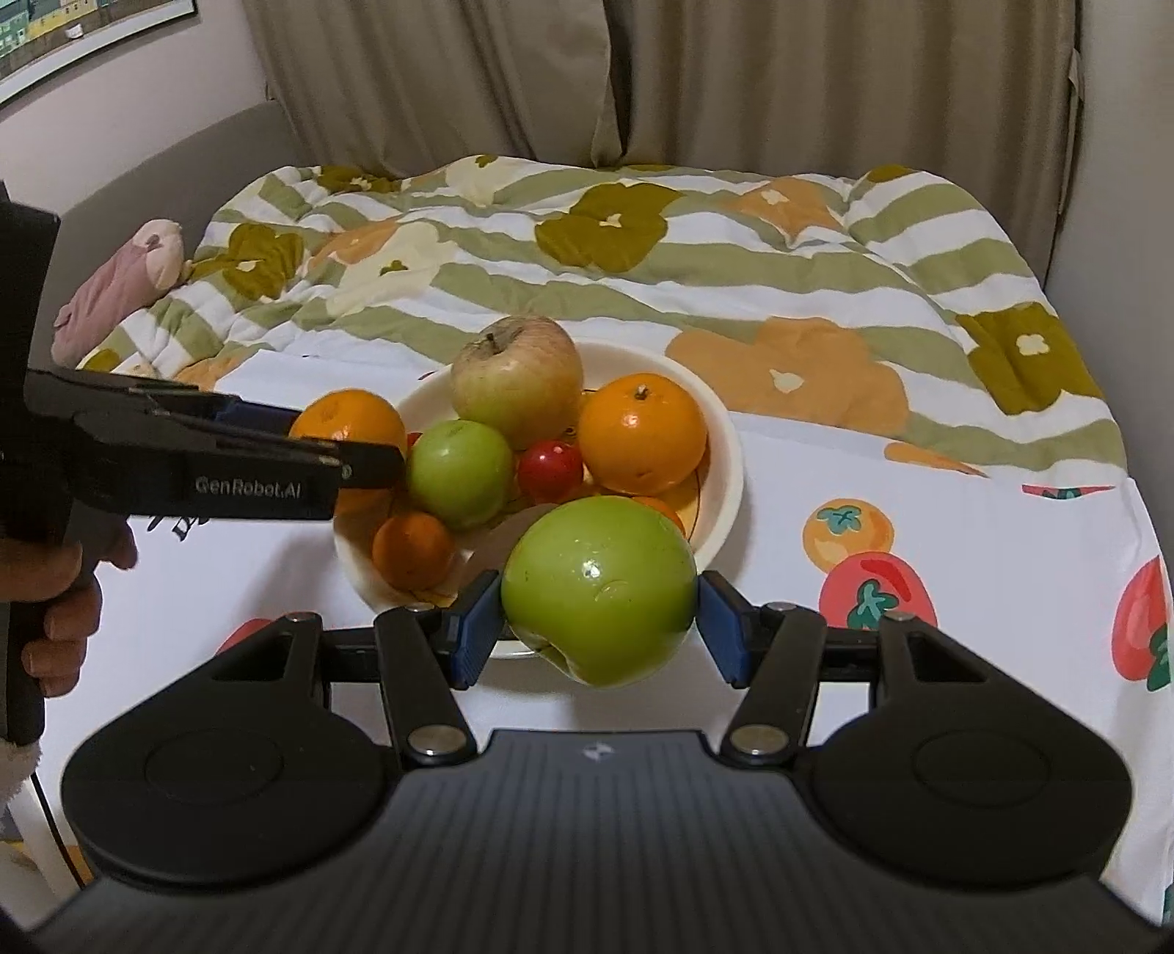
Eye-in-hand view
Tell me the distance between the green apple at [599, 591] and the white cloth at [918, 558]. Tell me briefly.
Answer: approx 193 millimeters
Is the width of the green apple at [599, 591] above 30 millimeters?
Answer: yes
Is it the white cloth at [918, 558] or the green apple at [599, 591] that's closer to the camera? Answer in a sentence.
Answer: It looks like the green apple is nearer.
